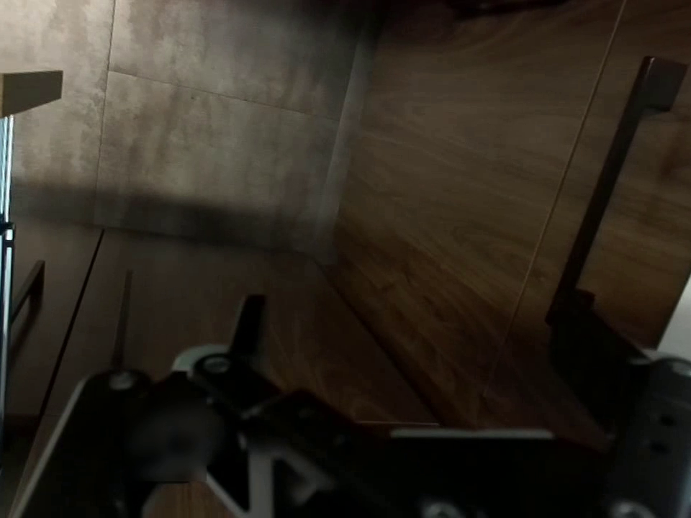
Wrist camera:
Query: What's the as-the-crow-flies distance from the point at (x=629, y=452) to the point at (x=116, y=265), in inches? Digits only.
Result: 31.6
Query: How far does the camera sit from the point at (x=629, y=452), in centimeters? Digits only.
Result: 8.5
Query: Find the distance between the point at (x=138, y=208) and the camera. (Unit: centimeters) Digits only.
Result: 104.6
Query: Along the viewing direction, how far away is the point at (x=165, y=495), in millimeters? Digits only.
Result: 397
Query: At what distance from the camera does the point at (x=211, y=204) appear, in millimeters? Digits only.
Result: 1093
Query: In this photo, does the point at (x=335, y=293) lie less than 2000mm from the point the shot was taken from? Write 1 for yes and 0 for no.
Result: 1
